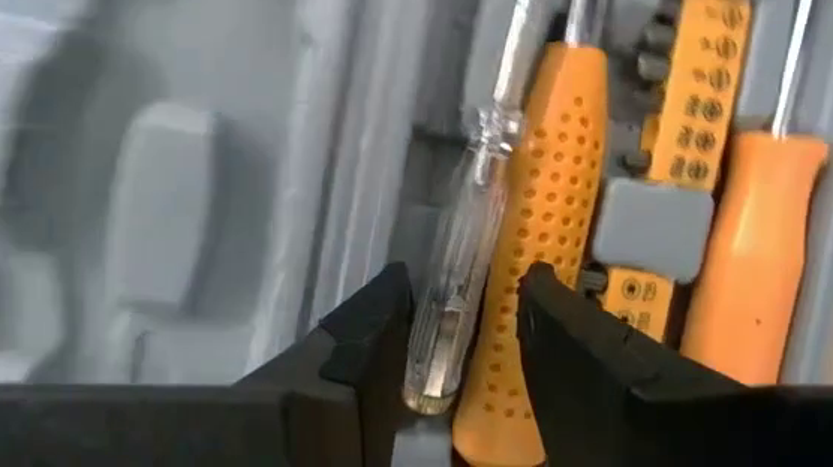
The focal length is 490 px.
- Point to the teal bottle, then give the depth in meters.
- I don't see a teal bottle.
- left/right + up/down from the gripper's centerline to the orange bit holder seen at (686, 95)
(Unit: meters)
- 0.050 m to the right, then 0.041 m up
